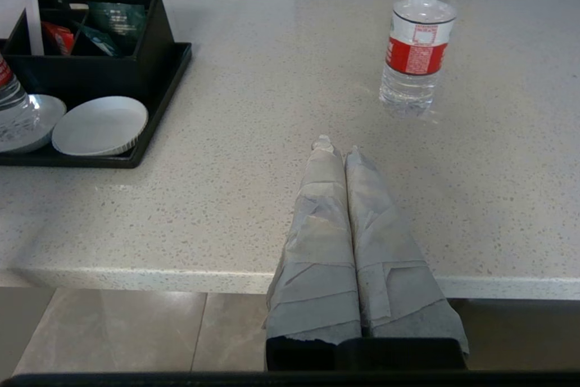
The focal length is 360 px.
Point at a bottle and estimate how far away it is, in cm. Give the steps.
Position in the image: (424, 6)
Edge pixels: (388, 43), (444, 51)
Span in pixels = sqrt((444 - 388)^2 + (51 - 43)^2) = 57 px
Actual span ≈ 6.2 cm
Distance from the camera = focal length * actual span / span in pixels = 360 * 6.2 / 57 = 39.2 cm
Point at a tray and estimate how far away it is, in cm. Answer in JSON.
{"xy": [46, 157], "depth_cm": 38.7}
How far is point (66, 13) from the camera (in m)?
0.456
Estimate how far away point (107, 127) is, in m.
0.414
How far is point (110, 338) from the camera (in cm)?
106.0
